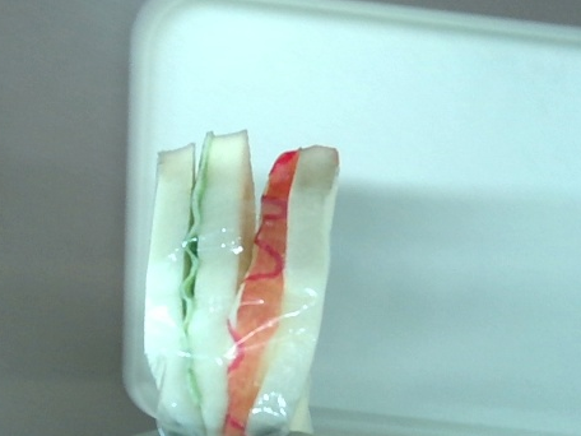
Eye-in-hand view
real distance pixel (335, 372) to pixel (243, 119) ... 17.2 cm
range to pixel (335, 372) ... 32.1 cm
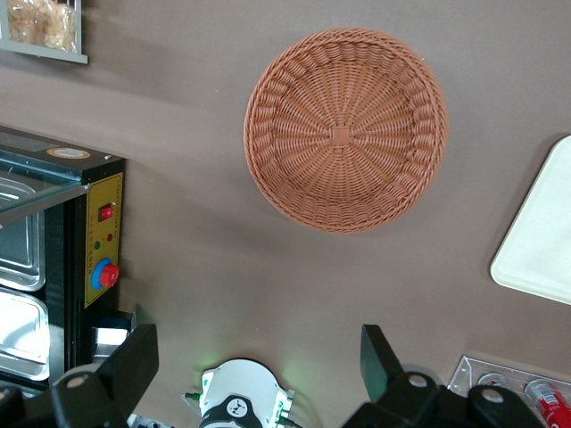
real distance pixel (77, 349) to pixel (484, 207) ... 75.1 cm
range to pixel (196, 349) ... 74.2 cm
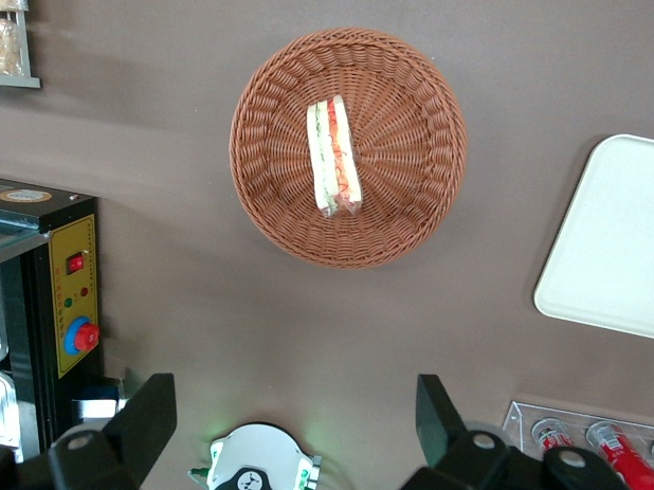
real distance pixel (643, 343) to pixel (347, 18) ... 63.1 cm
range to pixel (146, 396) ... 12.8 cm
